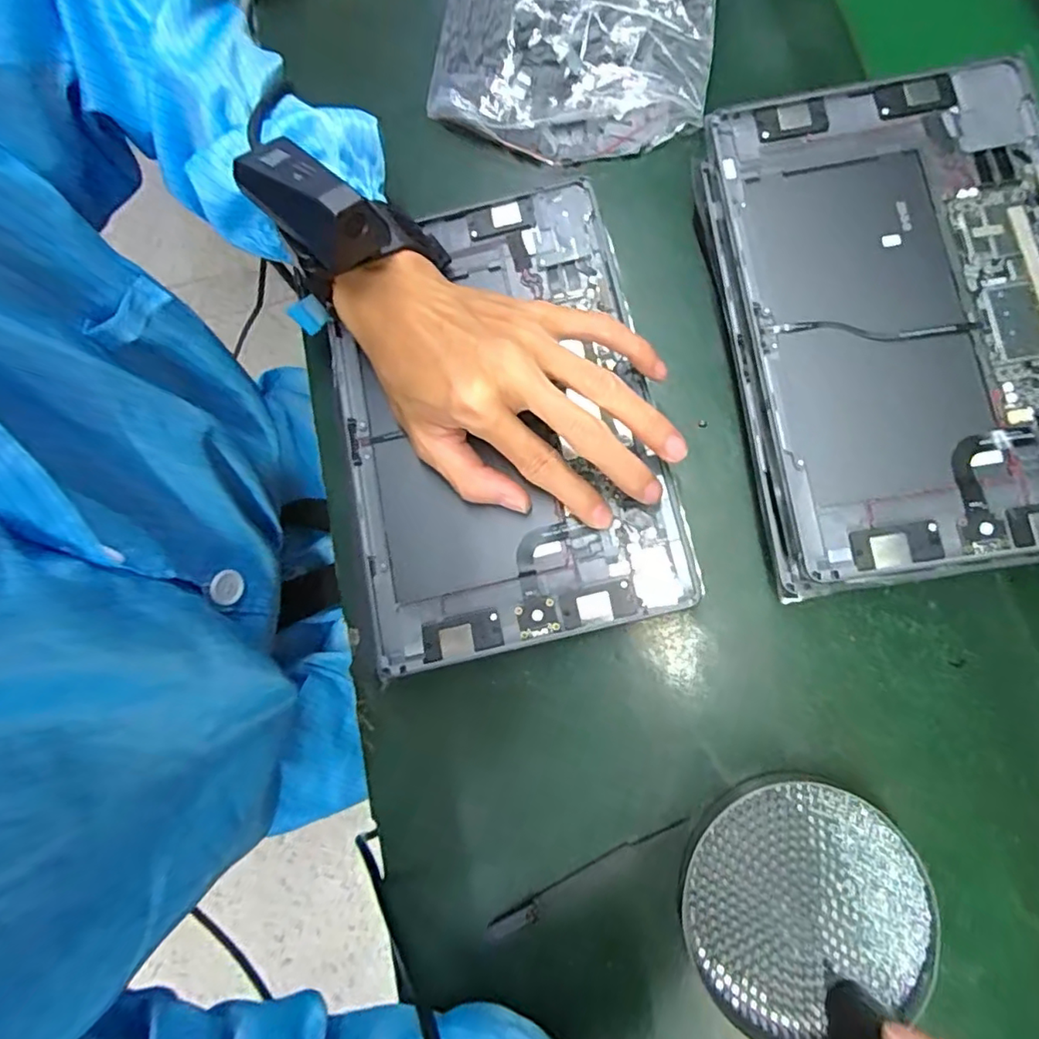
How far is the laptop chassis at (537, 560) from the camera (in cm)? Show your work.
Opposite edges: (433, 216), (541, 643)
Actual span ~ 24.5 cm
Span in the image = sqrt((541 - 433)**2 + (643 - 216)**2) = 440 px
Focal length ~ 590 px
Depth = focal length * actual span / span in the image = 590 * 24.5 / 440 = 32.9 cm
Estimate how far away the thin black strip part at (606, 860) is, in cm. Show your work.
Opposite edges: (487, 924), (689, 837)
Actual span ~ 11.1 cm
Span in the image = sqrt((689 - 487)**2 + (924 - 837)**2) = 220 px
Depth = focal length * actual span / span in the image = 590 * 11.1 / 220 = 29.8 cm
